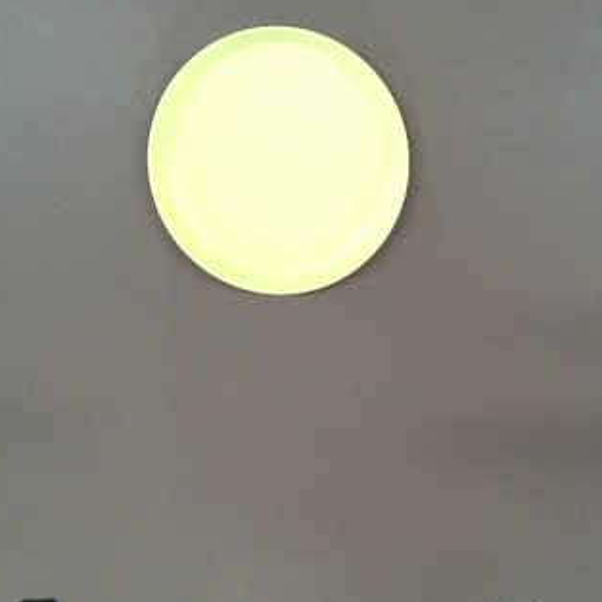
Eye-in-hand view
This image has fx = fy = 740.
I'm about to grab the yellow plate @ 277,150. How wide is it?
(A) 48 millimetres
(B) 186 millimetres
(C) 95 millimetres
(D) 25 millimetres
B
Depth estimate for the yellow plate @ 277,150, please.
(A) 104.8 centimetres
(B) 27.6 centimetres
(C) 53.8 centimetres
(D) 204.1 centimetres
C
